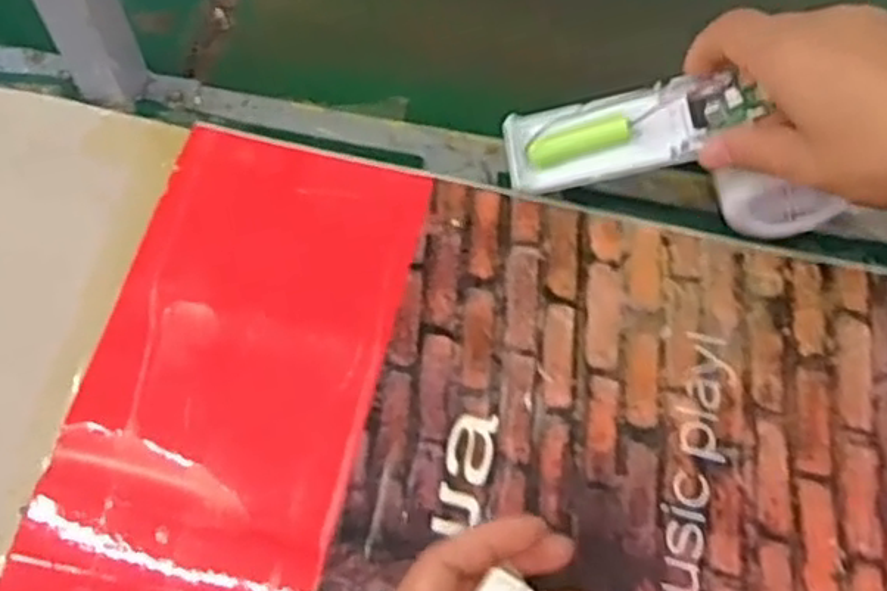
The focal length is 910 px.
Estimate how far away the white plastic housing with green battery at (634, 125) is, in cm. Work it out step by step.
Endpoints: (506, 160), (763, 100)
Physical size ≈ 12.6 cm
Size in pixels = √((763 - 506)² + (160 - 100)²) = 264 px
Depth = focal length × physical size / size in pixels = 910 × 12.6 / 264 = 43.4 cm
